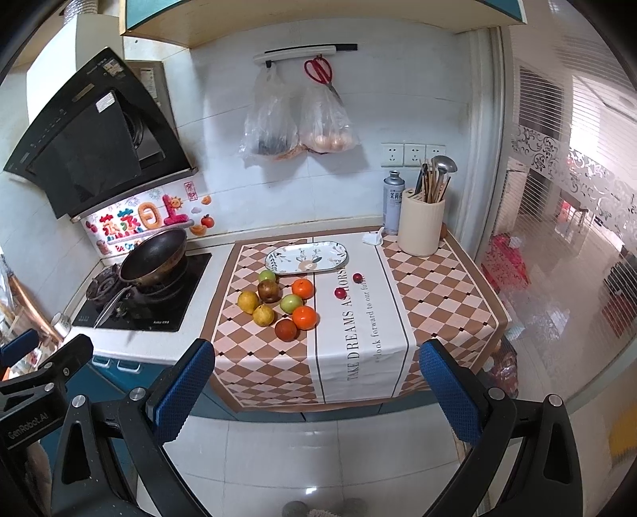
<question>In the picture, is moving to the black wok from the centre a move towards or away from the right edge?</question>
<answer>away from</answer>
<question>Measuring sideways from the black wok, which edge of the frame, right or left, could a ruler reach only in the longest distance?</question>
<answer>right</answer>
